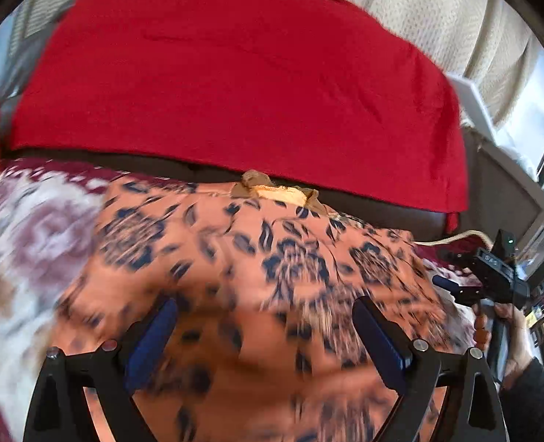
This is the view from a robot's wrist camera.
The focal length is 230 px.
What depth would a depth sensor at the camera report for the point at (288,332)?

6.6in

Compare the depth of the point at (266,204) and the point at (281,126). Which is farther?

The point at (281,126)

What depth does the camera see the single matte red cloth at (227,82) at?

14.8in

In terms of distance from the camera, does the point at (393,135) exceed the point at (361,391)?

Yes

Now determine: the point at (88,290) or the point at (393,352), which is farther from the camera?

The point at (88,290)

